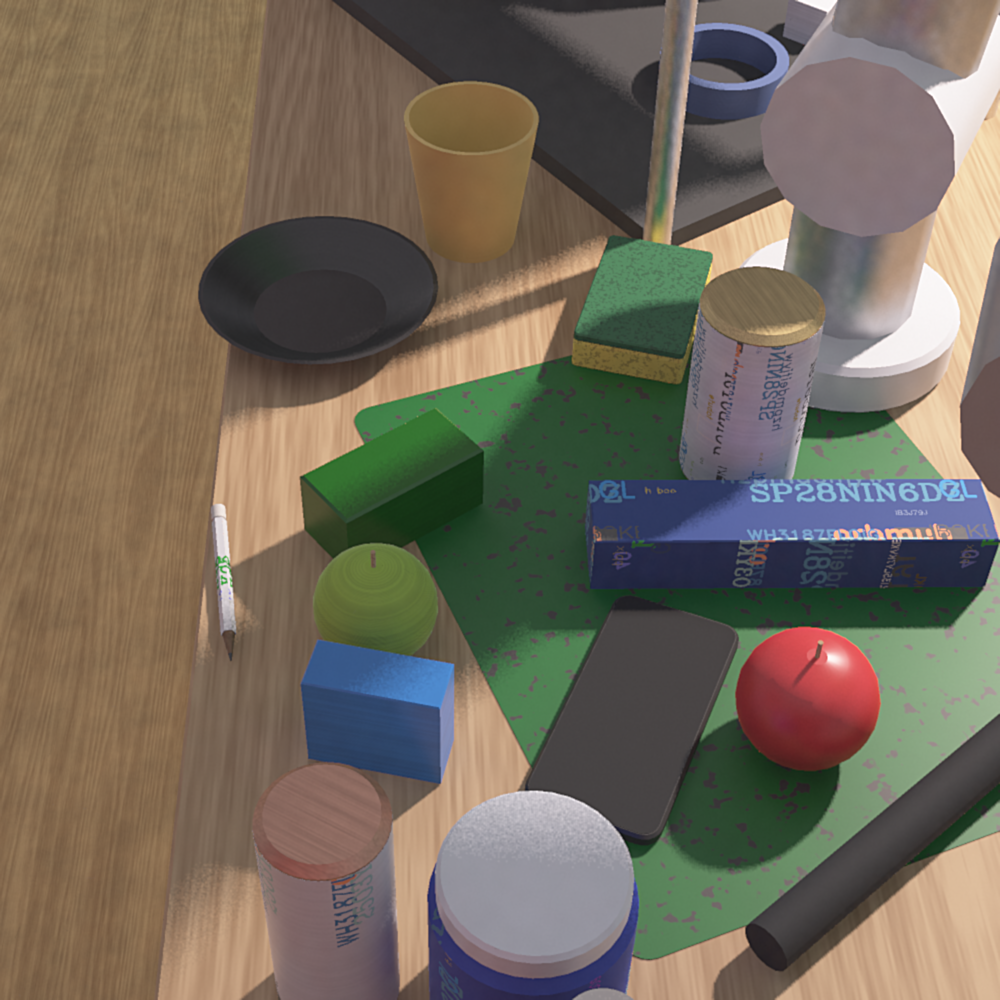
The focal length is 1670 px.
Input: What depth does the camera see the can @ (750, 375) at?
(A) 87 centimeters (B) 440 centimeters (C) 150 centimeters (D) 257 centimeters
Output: A
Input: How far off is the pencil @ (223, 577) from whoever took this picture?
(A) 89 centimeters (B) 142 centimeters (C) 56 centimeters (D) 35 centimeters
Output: A
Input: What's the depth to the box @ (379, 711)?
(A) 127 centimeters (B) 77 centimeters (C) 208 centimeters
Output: B
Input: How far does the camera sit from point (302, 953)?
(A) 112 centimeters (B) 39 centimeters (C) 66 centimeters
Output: C
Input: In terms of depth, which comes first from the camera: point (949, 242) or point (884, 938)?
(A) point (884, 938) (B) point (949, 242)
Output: A
